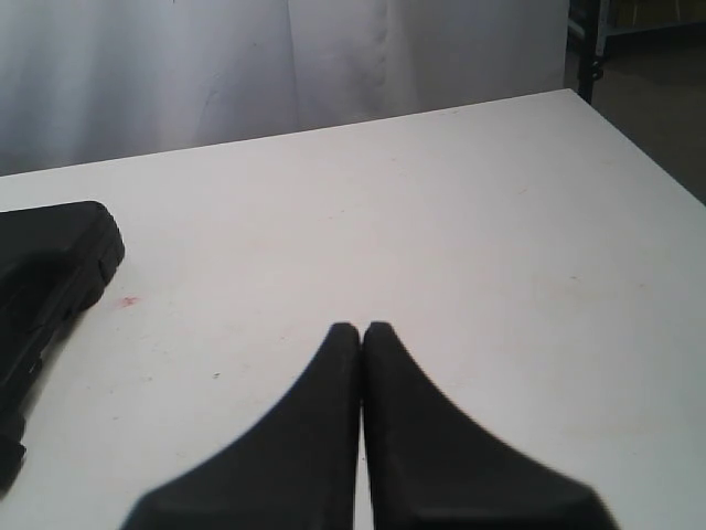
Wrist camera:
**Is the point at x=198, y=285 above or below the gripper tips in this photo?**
above

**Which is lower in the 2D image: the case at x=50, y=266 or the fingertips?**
the fingertips

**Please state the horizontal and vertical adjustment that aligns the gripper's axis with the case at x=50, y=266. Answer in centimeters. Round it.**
left 23 cm, down 9 cm

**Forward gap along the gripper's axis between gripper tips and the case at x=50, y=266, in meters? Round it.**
0.28 m

